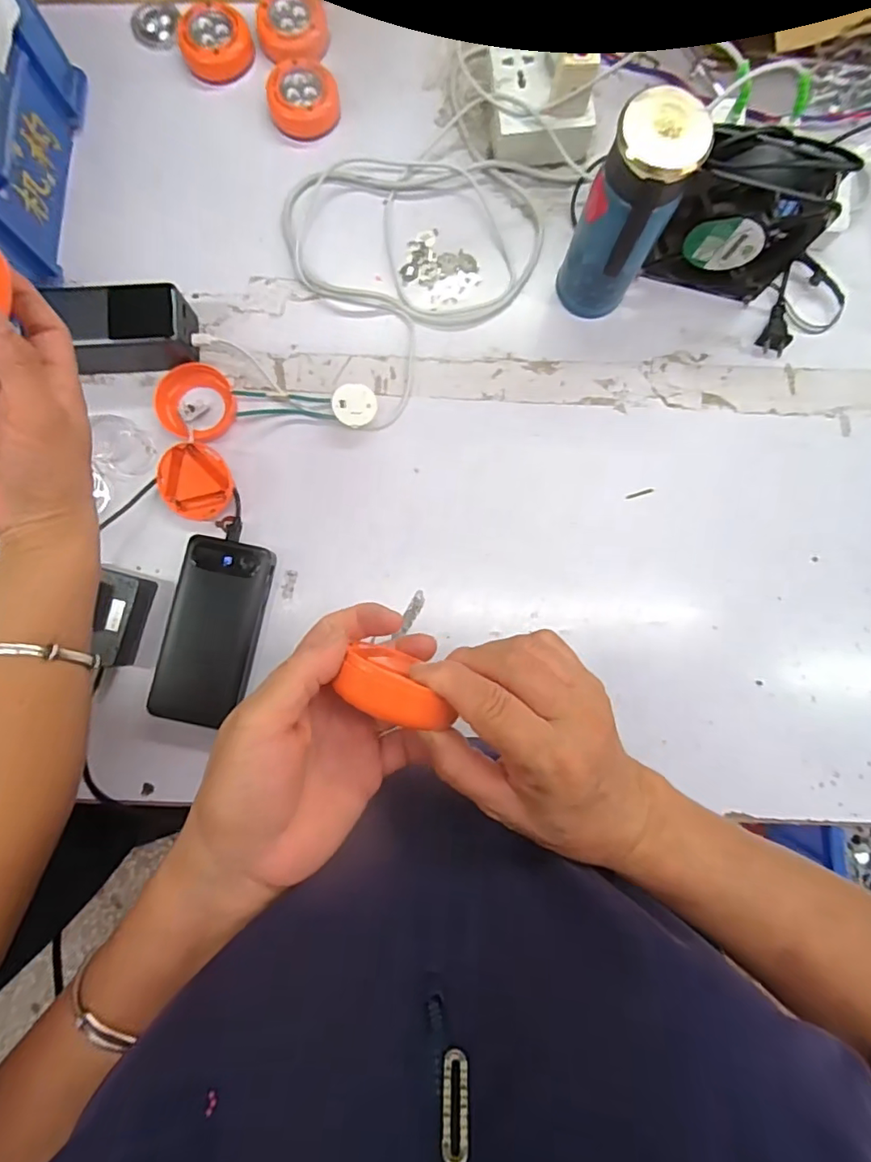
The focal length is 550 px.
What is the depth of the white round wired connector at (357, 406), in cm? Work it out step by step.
Edge pixels: (330, 406), (378, 406)
True size ≈ 4.4 cm
Apparent size = 378 - 330 = 48 px
Depth = focal length * true size / apparent size = 550 * 4.4 / 48 = 50.4 cm
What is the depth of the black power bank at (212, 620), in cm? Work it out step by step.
Edge pixels: (236, 541), (190, 725)
True size ≈ 16.3 cm
Apparent size = sqrt((236 - 190)^2 + (725 - 541)^2) = 190 px
Depth = focal length * true size / apparent size = 550 * 16.3 / 190 = 47.2 cm
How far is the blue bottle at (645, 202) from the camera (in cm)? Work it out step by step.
Edge pixels: (691, 94), (564, 309)
True size ≈ 19.9 cm
Apparent size = sqrt((691 - 564)^2 + (309 - 94)^2) = 250 px
Depth = focal length * true size / apparent size = 550 * 19.9 / 250 = 43.8 cm
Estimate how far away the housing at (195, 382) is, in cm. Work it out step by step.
Edge pixels: (153, 402), (236, 402)
True size ≈ 7.5 cm
Apparent size = 236 - 153 = 83 px
Depth = focal length * true size / apparent size = 550 * 7.5 / 83 = 49.7 cm
